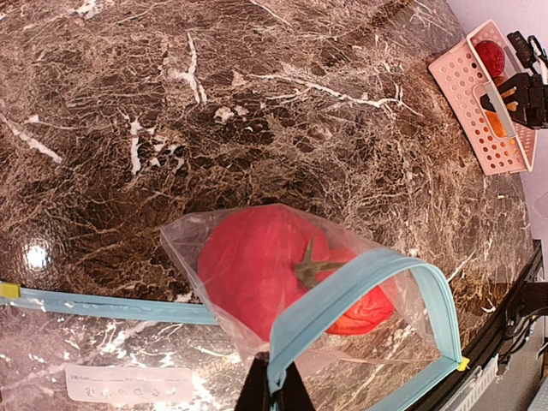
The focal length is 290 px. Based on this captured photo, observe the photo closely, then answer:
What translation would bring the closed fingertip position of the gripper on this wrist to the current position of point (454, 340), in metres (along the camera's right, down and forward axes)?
(0.093, 0.014, 0.026)

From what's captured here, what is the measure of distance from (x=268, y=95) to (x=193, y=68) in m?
0.065

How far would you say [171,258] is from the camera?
0.183m

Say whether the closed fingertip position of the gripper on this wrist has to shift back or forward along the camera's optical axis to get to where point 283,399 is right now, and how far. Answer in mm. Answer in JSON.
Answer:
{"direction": "back", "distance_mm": 29}

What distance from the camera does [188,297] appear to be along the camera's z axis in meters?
0.184

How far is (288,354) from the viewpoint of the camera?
74 millimetres

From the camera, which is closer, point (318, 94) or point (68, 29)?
point (68, 29)

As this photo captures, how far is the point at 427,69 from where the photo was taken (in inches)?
13.73

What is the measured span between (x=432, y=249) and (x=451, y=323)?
0.198m

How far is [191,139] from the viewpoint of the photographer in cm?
20.1

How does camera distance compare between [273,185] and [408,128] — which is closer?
[273,185]

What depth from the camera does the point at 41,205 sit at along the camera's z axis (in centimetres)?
15.3

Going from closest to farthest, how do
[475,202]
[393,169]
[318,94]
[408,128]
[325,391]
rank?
[325,391]
[318,94]
[393,169]
[408,128]
[475,202]

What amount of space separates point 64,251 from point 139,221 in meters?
0.055

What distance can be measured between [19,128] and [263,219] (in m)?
0.182

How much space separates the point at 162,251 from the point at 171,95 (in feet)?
0.369

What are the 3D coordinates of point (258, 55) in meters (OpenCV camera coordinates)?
(-0.007, -0.132, 0.234)

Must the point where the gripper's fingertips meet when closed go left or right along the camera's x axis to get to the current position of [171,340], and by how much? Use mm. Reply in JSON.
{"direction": "left", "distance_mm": 65}

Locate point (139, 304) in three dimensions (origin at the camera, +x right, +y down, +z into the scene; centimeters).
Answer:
(-8.2, 6.3, 16.9)

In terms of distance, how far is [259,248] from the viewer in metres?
0.137

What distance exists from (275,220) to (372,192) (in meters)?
0.149

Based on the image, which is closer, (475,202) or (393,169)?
(393,169)

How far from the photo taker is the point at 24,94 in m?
0.153

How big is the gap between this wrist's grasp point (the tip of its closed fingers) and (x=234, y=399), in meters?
0.127

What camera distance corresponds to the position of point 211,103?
8.29 inches

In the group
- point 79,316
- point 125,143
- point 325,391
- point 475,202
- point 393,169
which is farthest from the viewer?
point 475,202

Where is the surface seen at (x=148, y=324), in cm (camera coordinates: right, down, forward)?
(-7.7, 7.6, 17.0)
